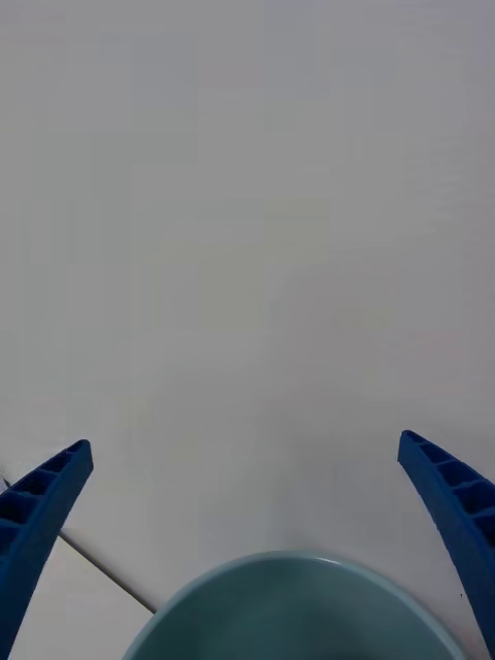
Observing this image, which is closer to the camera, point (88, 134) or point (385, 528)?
point (385, 528)

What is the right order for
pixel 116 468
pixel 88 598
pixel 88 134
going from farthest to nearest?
pixel 88 598 > pixel 116 468 > pixel 88 134

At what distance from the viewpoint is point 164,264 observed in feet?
0.801

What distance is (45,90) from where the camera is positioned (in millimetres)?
258

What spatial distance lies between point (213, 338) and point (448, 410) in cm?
12.9

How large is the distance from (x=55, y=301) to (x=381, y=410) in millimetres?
283

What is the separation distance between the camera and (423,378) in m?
0.169

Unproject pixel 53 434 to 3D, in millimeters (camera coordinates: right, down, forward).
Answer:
(-218, 117, 462)

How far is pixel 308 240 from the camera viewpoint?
0.590 feet

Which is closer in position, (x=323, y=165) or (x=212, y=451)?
(x=323, y=165)

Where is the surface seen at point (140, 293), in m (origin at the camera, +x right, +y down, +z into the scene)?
(-0.068, -0.026, 0.268)

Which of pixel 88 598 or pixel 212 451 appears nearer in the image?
pixel 212 451

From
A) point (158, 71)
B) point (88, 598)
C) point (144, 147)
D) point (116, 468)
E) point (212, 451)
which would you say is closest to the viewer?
point (158, 71)

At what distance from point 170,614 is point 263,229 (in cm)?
20.8

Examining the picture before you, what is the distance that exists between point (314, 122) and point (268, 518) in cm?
23.3

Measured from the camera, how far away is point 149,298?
265 millimetres

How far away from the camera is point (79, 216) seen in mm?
281

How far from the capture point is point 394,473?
0.636ft

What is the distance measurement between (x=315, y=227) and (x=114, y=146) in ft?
0.452

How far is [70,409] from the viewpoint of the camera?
40.6 cm

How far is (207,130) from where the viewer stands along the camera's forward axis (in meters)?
0.193

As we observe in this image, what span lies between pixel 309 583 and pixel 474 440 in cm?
13.5

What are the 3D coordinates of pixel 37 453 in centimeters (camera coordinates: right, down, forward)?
(-26.7, 15.6, 52.3)
